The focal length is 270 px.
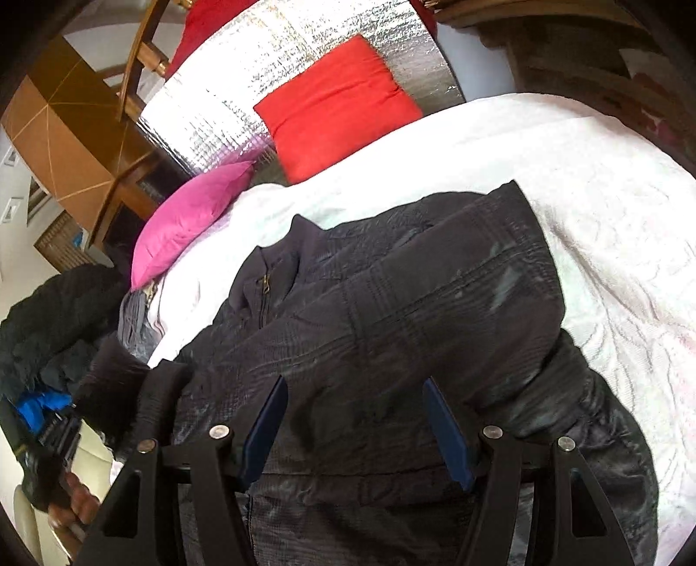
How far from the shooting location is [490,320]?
130 millimetres

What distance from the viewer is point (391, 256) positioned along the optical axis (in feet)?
0.69

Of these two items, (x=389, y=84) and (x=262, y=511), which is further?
(x=389, y=84)

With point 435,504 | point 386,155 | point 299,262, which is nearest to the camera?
point 435,504

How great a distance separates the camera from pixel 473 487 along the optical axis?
0.174 feet

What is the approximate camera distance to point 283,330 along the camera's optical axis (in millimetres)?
240

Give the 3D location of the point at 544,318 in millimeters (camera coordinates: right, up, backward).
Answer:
(99, -16, -108)

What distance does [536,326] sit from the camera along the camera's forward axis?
109 millimetres

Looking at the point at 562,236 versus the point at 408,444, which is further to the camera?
the point at 562,236

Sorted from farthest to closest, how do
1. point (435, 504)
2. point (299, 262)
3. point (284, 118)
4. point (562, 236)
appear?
point (284, 118) > point (299, 262) > point (562, 236) > point (435, 504)

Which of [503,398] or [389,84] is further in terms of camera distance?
[389,84]

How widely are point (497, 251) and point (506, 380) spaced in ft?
0.26

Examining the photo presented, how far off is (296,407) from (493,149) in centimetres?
34.7

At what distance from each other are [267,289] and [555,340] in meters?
0.28

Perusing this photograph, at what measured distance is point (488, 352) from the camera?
0.393 feet

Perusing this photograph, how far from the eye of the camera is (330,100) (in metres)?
0.59

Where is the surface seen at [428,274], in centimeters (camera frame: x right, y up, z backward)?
(5.4, 0.6, -17.5)

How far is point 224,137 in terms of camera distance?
2.562 feet

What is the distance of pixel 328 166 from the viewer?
0.60 metres

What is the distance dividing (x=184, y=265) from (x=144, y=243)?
0.14 m

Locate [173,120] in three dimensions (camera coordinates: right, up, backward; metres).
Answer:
(-0.628, 0.607, -0.685)

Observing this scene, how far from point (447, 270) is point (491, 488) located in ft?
0.45

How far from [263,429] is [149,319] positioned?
77.2cm
